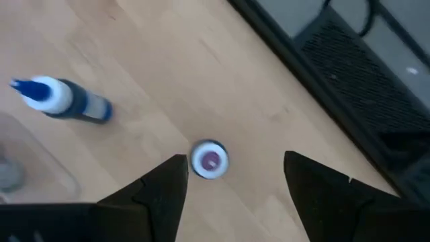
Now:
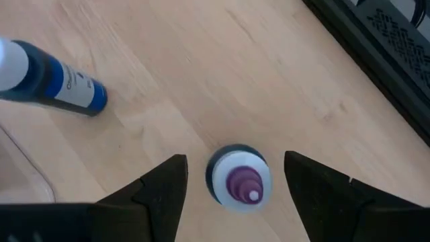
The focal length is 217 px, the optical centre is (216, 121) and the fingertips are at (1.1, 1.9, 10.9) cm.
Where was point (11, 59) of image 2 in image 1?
[64, 94]
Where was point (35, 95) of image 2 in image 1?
[73, 114]
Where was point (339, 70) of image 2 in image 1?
[284, 84]
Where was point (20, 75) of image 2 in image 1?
[67, 103]
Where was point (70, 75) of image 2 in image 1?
[92, 98]
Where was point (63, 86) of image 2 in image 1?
[87, 106]
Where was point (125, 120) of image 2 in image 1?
[127, 127]
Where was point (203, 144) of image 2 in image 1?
[186, 140]
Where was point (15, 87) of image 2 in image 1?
[64, 111]
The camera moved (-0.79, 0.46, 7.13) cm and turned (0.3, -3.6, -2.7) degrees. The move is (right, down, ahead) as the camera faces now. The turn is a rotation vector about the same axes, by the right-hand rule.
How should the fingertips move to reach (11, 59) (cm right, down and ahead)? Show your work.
Match in image 1: (64, 94)
Lens distortion: small
Without the rotation = (64, 94) rotated by (-0.3, 3.6, 2.7) degrees = (85, 90)
Disparity in x = 85 - 11 = 74 px
Pixels from centre = 85 - 216 = -131 px
Depth = (focal length * move right - pixels from centre * move ahead) / disparity = (217 * (-0.79) - (-131) * 7.13) / 74 = (-171.43 - (-934.03)) / 74 = 762.6 / 74 = 10.3 cm
Right of the camera = (x - centre x) * depth / focal length = (11 - 216) * 10.3 / 217 = -9.7 cm
Down from the camera = (y - centre y) * depth / focal length = (59 - 121) * 10.3 / 217 = -2.9 cm
Offset = (right, down, depth) - fingertips = (-9.7, -2.9, 10.3) - (1.1, 1.9, 10.9) = (-10.8, -4.8, -0.6) cm
Between the fingers? no
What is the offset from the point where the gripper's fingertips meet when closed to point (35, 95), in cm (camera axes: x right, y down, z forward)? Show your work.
Match in image 1: (73, 114)
Lens distortion: small
Without the rotation = (73, 114) rotated by (-0.3, 3.6, 2.7) degrees = (92, 109)
Disparity in x = 92 - 35 = 57 px
Pixels from centre = 92 - 216 = -124 px
Depth = (focal length * move right - pixels from centre * move ahead) / disparity = (217 * (-0.79) - (-124) * 7.13) / 57 = (-171.43 - (-884.12)) / 57 = 712.69 / 57 = 12.5 cm
Right of the camera: about -10.6 cm
Down from the camera: about -1.5 cm
Offset = (right, down, depth) - fingertips = (-10.6, -1.5, 12.5) - (1.1, 1.9, 10.9) = (-11.7, -3.4, 1.6) cm
Between the fingers? no
